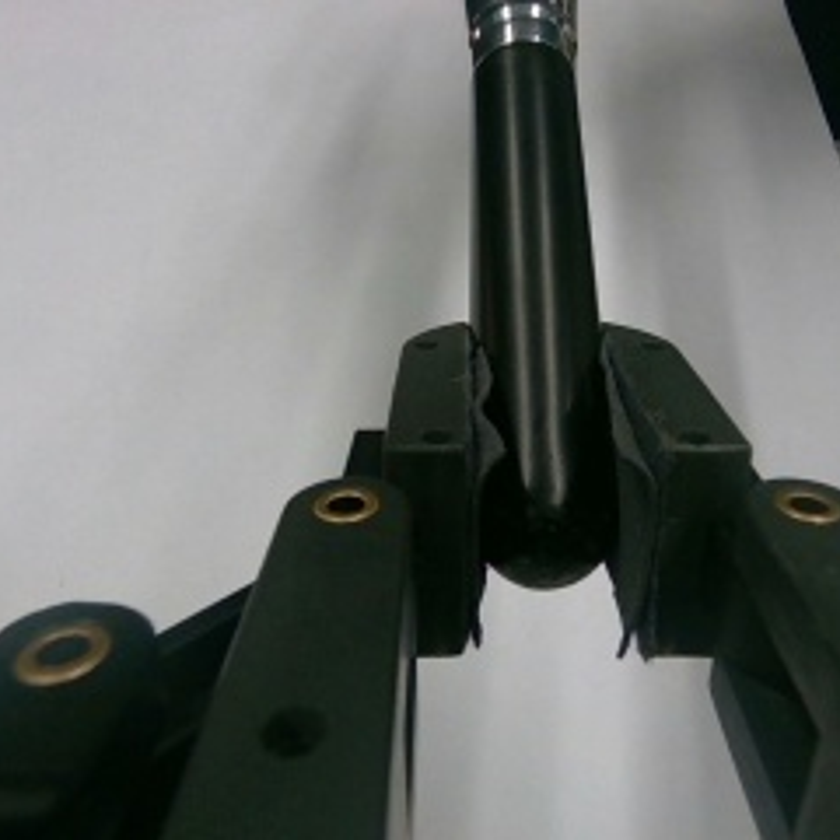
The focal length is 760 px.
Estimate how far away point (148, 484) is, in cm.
19.9
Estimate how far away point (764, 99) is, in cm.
33.0
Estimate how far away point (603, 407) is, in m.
0.104
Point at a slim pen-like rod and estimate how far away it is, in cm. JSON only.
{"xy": [547, 498], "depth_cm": 9.5}
